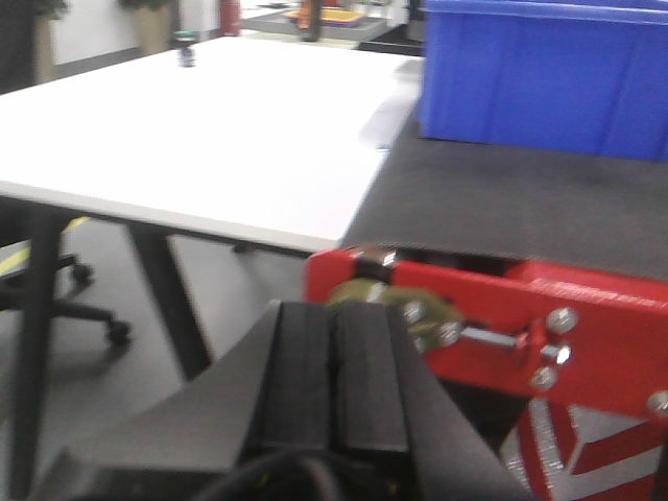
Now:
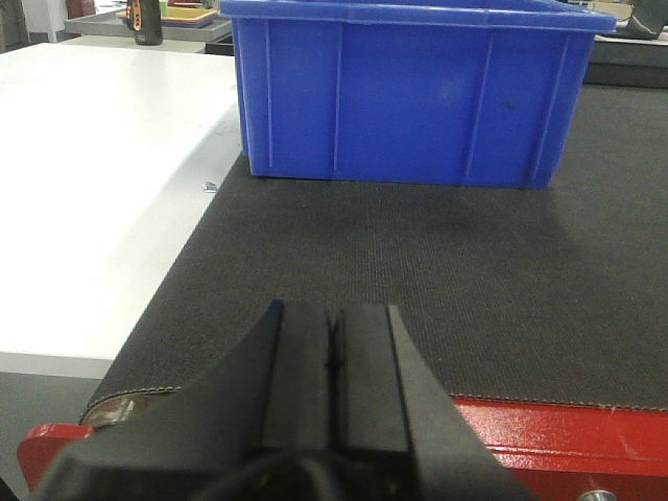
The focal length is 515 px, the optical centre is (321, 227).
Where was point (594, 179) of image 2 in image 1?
out of view
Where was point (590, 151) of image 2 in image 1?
out of view
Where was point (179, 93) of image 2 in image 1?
[340, 83]
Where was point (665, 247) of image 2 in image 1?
out of view
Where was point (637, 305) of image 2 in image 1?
out of view
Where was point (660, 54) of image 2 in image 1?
out of view
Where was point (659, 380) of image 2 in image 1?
out of view
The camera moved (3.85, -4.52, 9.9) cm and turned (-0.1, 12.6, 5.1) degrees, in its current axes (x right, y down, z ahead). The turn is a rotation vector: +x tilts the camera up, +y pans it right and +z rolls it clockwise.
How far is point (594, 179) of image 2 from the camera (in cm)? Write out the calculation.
Match in image 1: out of view, so can't triangulate
Depth ≈ 56.6 cm
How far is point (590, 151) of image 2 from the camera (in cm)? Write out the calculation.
Match in image 1: out of view, so can't triangulate
Depth ≈ 65.0 cm
